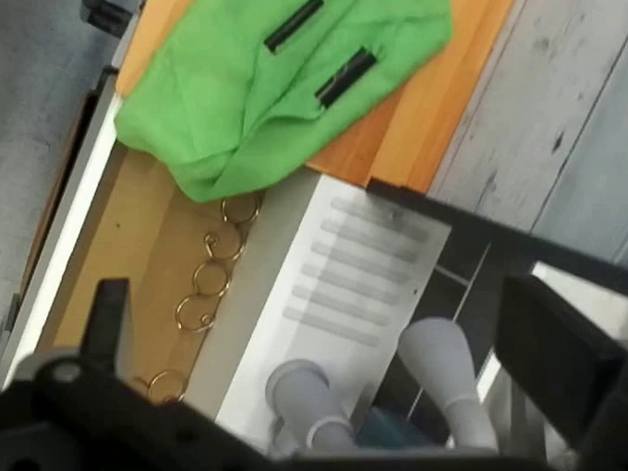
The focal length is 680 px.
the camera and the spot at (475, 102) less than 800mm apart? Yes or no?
Yes
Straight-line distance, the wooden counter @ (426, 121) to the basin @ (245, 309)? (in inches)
Approximately 7.9in
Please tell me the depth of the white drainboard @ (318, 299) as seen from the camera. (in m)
Approximately 0.530m
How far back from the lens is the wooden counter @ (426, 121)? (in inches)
Approximately 20.4in
